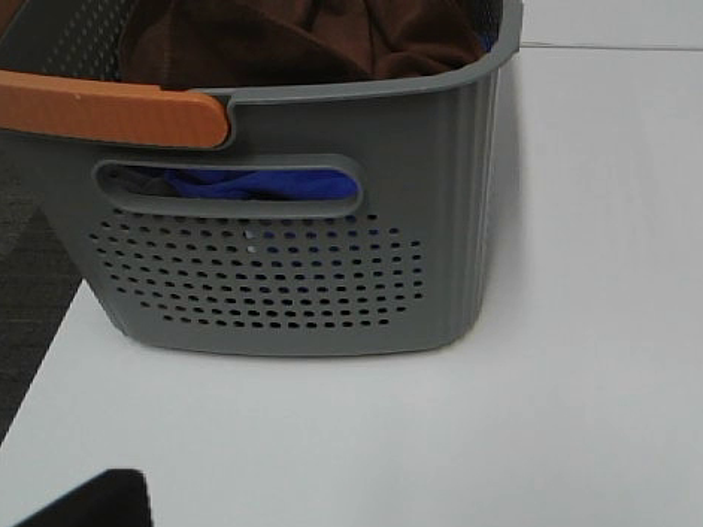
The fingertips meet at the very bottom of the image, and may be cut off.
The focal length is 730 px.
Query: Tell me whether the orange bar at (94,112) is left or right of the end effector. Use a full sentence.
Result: Relative to my fingers, the orange bar at (94,112) is on my left.
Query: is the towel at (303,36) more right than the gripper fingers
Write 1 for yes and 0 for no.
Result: 0
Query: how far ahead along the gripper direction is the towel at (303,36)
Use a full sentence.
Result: Along where the gripper points, the separation between its tips and the towel at (303,36) is 0.371 metres.
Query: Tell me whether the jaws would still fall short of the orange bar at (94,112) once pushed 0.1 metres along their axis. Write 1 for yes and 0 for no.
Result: 1
